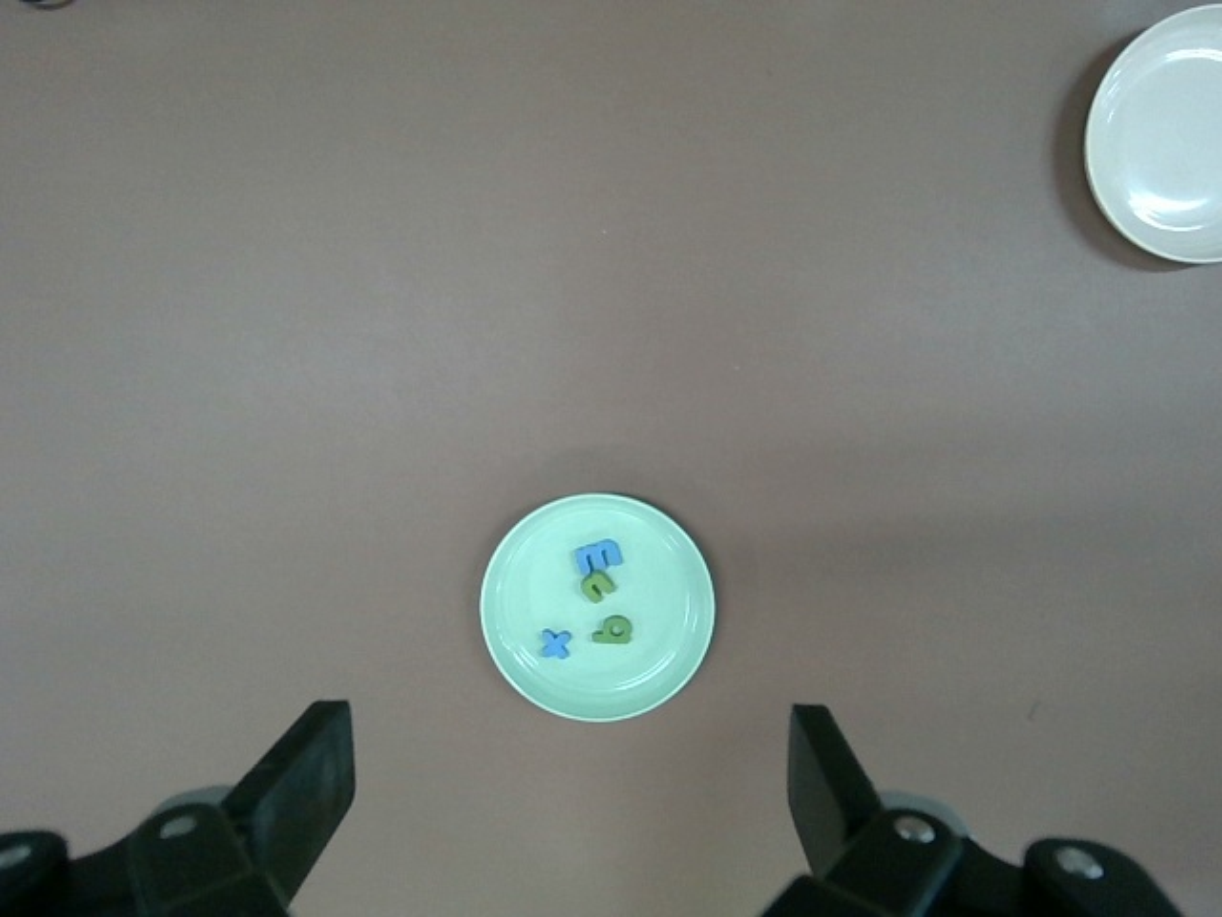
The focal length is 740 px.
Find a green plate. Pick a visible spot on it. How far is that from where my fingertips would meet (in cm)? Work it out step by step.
Where the fingertips would meet: pixel (570, 746), depth ≈ 16.4 cm
Green plate: pixel (604, 673), depth ≈ 65.8 cm
Ahead = object depth - fingertip depth = 65.8 - 16.4 = 49.4 cm
Right of the fingertips ≈ -0.1 cm
Down from the fingertips ≈ 12.1 cm
Distance = sqrt(ahead^2 + right^2 + down^2) = sqrt(49.4^2 + (-0.1)^2 + 12.1^2) = 50.9 cm
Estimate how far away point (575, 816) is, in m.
0.676
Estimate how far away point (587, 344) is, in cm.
63.5
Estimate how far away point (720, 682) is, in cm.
66.2
